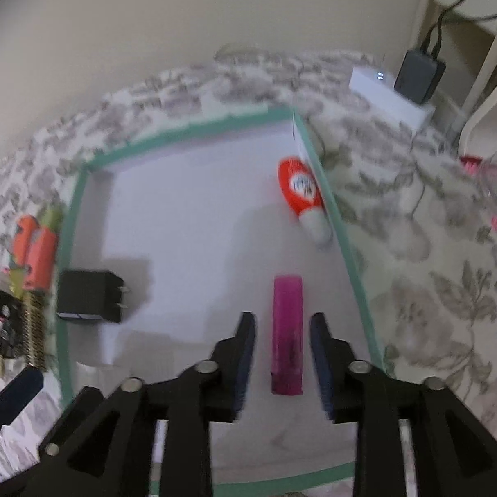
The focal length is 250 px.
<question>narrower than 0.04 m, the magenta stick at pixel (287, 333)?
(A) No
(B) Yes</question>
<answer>(B)</answer>
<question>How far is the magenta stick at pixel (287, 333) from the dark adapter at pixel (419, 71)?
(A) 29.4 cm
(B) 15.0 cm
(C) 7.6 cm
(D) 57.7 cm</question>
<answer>(A)</answer>
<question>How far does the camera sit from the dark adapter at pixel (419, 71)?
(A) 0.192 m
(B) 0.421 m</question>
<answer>(A)</answer>
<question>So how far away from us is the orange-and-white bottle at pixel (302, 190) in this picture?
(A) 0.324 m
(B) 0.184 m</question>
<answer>(B)</answer>
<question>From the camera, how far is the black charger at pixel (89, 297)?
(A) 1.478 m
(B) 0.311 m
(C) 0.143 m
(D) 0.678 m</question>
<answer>(C)</answer>
